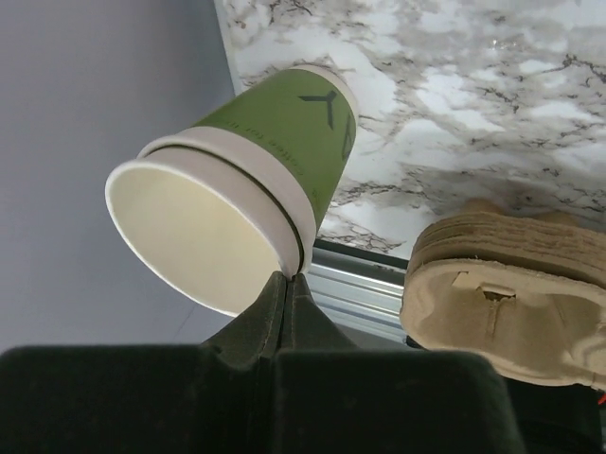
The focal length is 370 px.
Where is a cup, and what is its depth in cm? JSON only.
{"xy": [196, 212], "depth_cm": 17.2}
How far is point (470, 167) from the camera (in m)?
0.219
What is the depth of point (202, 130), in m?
0.135
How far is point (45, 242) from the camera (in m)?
0.189
